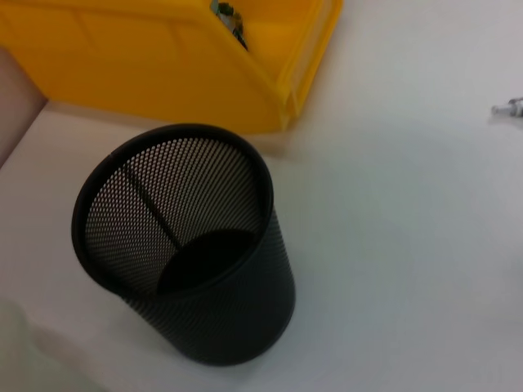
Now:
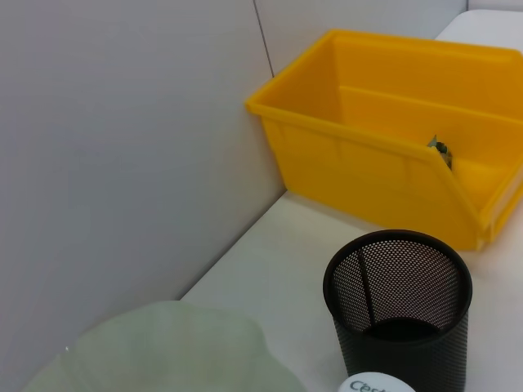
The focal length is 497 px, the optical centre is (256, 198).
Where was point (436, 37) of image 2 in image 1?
out of view
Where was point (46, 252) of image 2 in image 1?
out of view
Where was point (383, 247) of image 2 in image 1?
[158, 153]
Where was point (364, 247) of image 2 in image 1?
[130, 161]
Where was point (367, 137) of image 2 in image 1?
[109, 0]
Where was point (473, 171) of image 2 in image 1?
[267, 34]
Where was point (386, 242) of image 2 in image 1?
[160, 147]
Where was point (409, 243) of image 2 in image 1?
[190, 141]
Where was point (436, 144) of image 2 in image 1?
[219, 5]
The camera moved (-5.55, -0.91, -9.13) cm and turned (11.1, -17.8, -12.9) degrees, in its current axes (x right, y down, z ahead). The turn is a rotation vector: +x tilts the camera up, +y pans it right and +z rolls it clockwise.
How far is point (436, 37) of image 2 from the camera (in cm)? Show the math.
In image 1: out of view, so can't triangulate
Estimated depth ≈ 69.1 cm
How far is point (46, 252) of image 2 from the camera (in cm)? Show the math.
In image 1: out of view, so can't triangulate
Estimated depth ≈ 36.4 cm
